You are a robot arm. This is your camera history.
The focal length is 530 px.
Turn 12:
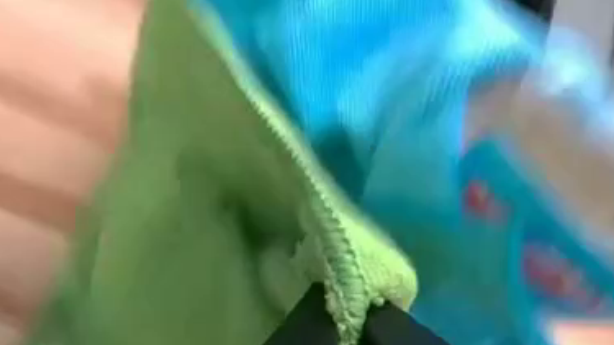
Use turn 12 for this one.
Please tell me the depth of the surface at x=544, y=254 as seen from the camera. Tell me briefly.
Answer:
17.7cm or so.
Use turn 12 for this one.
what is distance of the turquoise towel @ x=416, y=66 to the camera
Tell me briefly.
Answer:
Close to 20.3cm.
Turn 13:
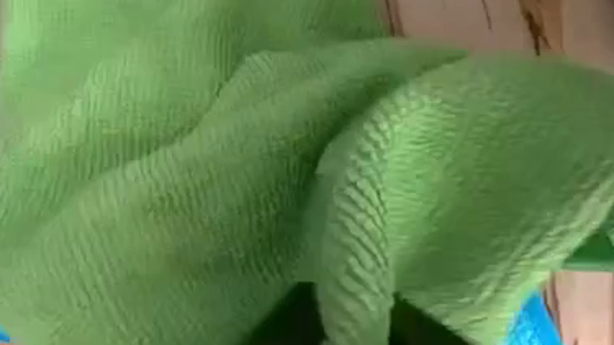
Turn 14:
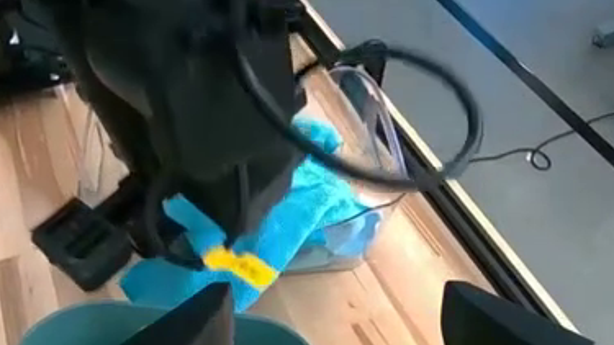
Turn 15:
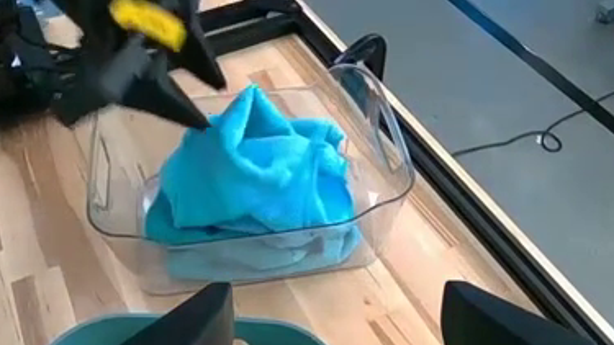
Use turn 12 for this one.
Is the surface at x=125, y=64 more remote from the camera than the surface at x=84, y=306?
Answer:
yes
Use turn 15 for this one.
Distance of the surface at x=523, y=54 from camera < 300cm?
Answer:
yes
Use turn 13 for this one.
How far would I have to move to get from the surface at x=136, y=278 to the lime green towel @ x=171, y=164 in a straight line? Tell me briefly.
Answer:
roughly 2.9cm
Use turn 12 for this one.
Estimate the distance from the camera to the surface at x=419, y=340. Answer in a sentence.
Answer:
I'd say 7.6cm.
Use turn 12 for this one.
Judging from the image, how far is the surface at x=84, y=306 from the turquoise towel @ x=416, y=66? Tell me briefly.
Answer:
About 16.9cm, straight-line.
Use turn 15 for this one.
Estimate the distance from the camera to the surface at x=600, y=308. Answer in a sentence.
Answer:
That's 139.2cm.
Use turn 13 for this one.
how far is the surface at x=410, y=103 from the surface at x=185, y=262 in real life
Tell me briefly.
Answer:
Roughly 6.4cm in a straight line.
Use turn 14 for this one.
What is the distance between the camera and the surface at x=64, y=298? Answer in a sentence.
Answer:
That's 44.4cm.
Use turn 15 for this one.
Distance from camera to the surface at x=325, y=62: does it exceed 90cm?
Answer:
no
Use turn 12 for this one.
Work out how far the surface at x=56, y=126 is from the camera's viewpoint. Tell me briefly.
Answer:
Around 24.8cm.
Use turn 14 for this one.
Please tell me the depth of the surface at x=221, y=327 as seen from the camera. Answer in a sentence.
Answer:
That's 8.8cm.
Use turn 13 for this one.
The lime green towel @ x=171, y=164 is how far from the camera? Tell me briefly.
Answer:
13.2cm.
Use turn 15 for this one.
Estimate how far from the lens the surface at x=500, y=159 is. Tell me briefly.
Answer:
Depth: 174.8cm.
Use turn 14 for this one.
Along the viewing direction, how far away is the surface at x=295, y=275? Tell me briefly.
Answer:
Approximately 48.2cm.
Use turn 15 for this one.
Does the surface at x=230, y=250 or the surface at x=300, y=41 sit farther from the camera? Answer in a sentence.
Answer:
The surface at x=300, y=41 is farther.
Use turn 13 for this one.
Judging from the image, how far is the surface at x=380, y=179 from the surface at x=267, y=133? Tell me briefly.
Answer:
~3.9cm
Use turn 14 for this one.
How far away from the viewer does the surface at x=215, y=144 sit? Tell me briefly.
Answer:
Looks like 20.9cm.
